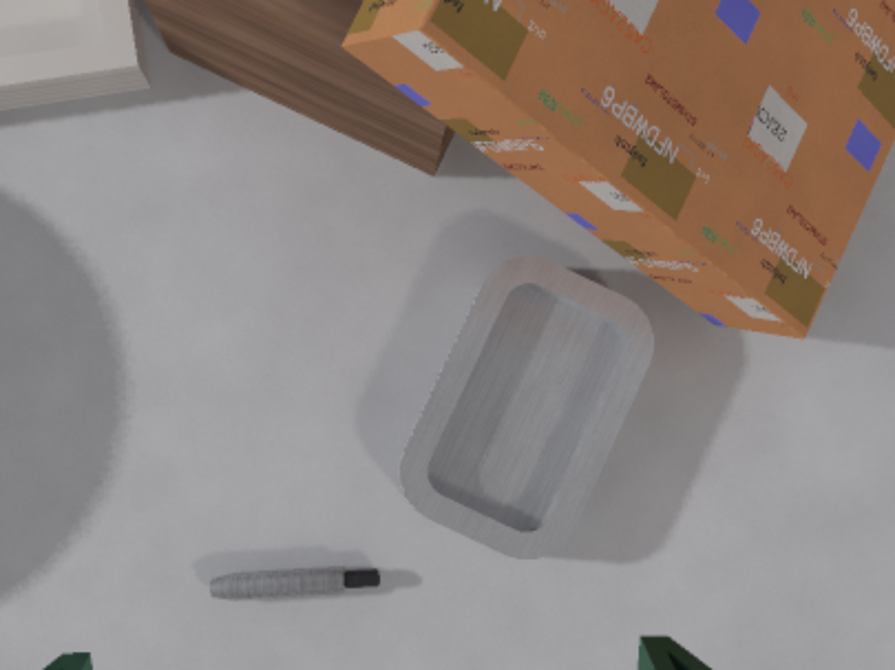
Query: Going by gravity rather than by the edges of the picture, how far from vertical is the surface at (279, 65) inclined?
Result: 0°.
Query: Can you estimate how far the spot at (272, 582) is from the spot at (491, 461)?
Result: 8 cm.
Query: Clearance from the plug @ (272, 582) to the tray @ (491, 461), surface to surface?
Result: 2 cm.
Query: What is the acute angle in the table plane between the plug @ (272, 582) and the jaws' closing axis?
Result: 2°.
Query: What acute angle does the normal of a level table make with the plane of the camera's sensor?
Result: 82°.
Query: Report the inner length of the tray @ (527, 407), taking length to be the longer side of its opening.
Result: 7 cm.
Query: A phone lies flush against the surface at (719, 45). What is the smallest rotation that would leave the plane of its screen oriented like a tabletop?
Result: 33°.
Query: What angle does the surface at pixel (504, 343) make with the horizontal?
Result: 0°.
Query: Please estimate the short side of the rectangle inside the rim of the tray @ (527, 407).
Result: 4 cm.
